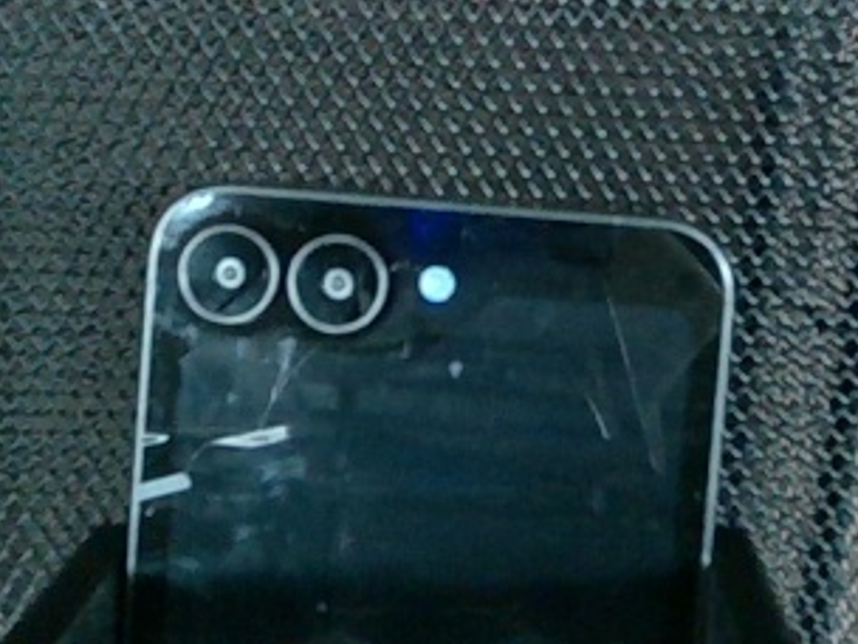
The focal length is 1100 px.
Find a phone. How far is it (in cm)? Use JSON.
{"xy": [427, 422], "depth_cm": 14.2}
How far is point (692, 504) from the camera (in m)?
0.145
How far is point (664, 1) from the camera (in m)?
0.263
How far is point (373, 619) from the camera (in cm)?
14.3
